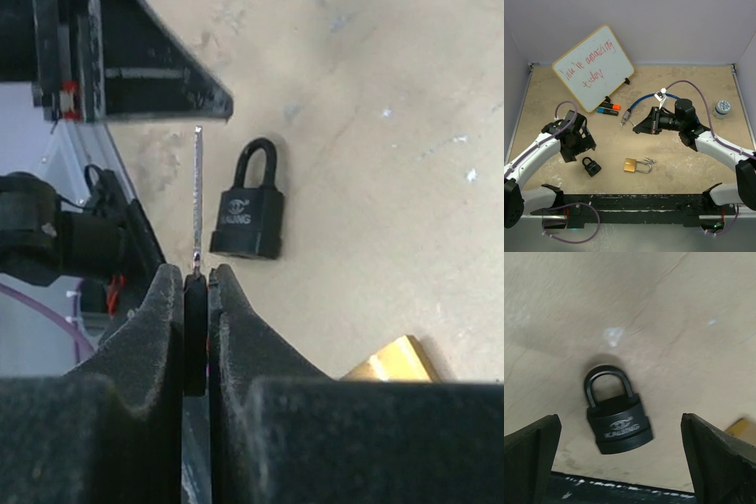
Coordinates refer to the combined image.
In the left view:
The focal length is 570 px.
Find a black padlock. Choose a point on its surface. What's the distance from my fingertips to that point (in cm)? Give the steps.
Where the fingertips would meet: at (197, 275), depth ≈ 15.0 cm
Black padlock: at (251, 209), depth ≈ 39.1 cm
Forward = object depth − fingertip depth = 39.1 − 15.0 = 24.1 cm
Right of the fingertips ≈ 3.4 cm
Down from the fingertips ≈ -2.0 cm
Straight-line distance = √(forward² + right² + down²) = √(24.1² + 3.4² + (-2.0)²) = 24.4 cm
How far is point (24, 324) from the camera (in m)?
0.763
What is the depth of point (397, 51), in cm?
34.2
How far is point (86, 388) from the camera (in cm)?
3.5
